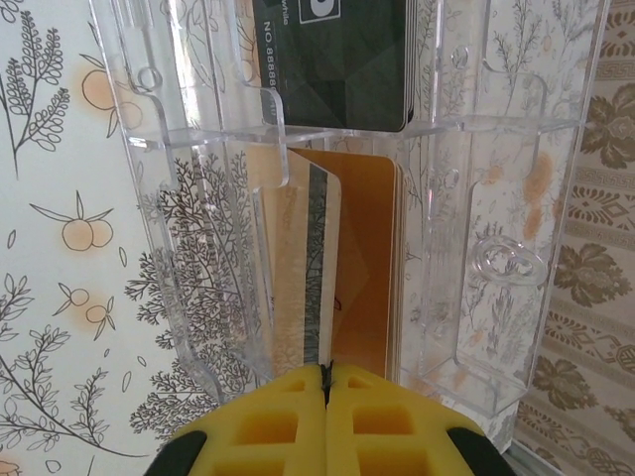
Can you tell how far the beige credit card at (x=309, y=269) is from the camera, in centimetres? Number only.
10.0
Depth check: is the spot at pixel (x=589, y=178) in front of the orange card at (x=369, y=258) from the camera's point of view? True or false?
false
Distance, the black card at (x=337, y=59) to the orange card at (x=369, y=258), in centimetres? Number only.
5.6
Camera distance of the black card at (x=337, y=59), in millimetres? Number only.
104
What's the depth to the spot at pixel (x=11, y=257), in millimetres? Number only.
120
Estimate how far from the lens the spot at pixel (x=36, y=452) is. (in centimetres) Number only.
14.1
